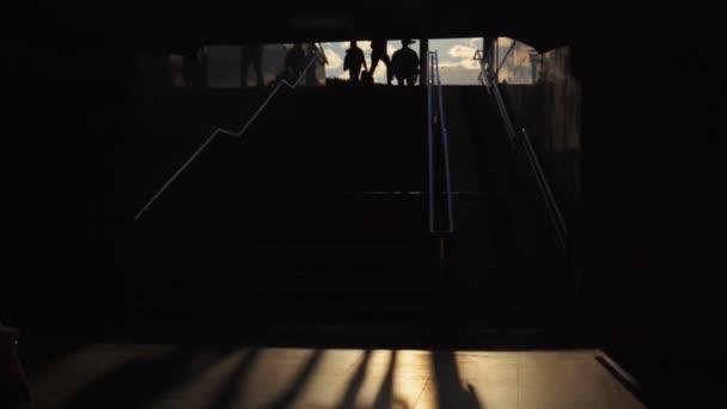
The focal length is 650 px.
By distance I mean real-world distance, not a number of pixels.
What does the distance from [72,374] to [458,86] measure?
915 centimetres

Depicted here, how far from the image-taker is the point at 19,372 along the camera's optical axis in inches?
132

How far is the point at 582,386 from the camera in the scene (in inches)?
149

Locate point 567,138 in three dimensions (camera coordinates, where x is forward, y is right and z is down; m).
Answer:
(6.75, 2.12, -0.69)

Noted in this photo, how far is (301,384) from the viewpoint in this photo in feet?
12.3

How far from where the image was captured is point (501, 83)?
11.3 m

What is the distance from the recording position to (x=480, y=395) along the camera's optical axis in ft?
11.8

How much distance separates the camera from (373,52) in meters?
12.1

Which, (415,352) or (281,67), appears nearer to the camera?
(415,352)

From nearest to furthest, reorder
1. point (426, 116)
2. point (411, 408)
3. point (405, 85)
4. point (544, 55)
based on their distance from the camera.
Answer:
1. point (411, 408)
2. point (544, 55)
3. point (426, 116)
4. point (405, 85)

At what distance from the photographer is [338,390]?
3641 mm

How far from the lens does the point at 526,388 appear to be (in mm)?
3748

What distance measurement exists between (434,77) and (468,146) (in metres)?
2.15

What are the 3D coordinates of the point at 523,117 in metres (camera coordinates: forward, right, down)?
(9.57, 2.35, -1.28)

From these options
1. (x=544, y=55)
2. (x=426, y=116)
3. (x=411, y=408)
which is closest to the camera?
(x=411, y=408)

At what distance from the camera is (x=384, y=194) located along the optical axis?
24.6 feet

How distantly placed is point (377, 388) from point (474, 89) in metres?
8.88

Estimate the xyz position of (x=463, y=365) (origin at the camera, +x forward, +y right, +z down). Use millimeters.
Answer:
(4254, 654, 1053)

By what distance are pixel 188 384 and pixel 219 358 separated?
0.59 m

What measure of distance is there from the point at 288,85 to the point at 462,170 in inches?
162

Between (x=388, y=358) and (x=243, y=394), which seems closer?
(x=243, y=394)

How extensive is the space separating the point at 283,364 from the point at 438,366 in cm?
100
